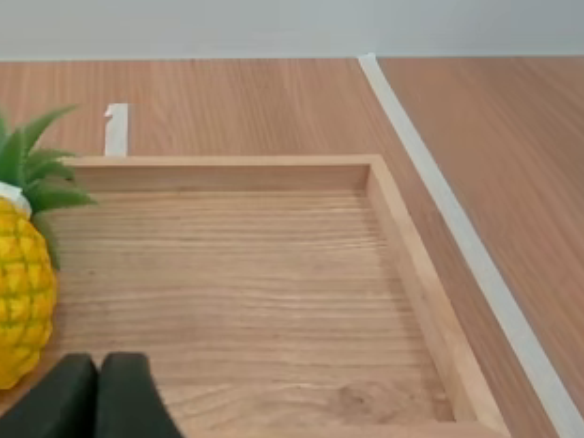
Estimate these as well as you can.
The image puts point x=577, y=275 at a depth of 34.0 centimeters.
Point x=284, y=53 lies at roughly 48.1 centimeters from the camera.
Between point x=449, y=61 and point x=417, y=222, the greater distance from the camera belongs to point x=449, y=61.
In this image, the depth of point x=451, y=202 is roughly 37.3 centimeters.
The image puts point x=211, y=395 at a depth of 25.5 centimeters.
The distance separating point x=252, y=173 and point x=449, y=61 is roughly 21.5 centimeters.
